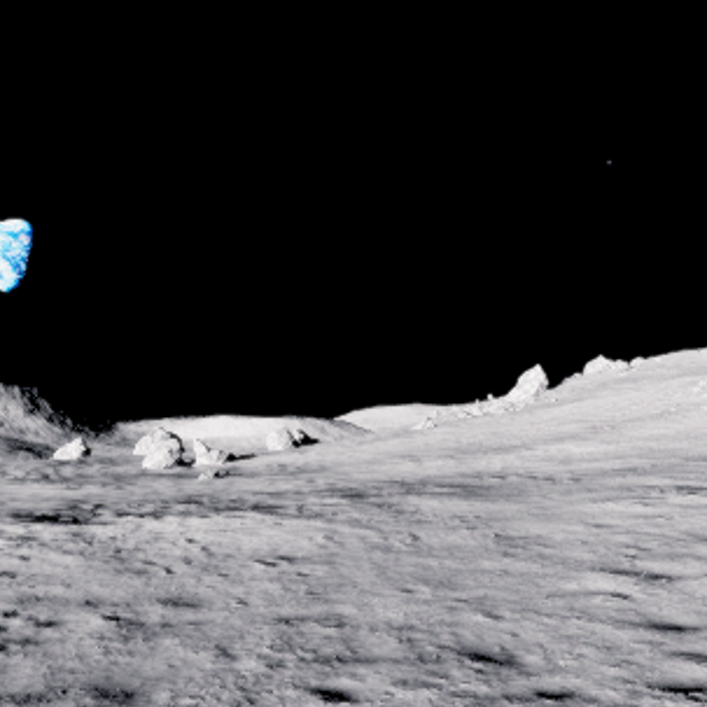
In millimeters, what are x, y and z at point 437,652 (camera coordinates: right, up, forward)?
(1045, -3715, 8768)

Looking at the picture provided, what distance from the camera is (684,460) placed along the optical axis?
27849mm

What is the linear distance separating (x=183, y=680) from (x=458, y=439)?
4207 centimetres

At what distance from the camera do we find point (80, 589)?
14.1 m

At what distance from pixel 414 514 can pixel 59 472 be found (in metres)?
46.2

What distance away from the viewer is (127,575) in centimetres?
1509

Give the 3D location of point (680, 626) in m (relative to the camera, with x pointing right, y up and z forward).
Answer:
(4.29, -3.63, 8.92)

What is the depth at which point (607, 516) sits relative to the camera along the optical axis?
1770 centimetres

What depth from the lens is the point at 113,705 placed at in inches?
313

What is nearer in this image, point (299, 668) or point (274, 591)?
point (299, 668)

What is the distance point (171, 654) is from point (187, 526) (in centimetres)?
1240

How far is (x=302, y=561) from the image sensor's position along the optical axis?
602 inches

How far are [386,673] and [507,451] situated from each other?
110 feet

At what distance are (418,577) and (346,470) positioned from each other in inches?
1166

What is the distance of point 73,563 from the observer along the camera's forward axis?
16.8 m

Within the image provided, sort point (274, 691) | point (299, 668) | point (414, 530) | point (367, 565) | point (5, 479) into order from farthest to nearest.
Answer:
point (5, 479), point (414, 530), point (367, 565), point (299, 668), point (274, 691)

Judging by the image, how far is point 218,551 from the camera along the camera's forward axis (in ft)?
56.0

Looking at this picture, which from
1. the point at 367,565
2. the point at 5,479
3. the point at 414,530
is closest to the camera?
the point at 367,565

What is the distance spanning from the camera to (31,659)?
9.89m

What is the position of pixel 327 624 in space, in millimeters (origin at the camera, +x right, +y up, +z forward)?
(-319, -3909, 10439)

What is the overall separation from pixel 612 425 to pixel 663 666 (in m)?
36.8

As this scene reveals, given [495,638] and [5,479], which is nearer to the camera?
[495,638]

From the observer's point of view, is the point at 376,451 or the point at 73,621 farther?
the point at 376,451
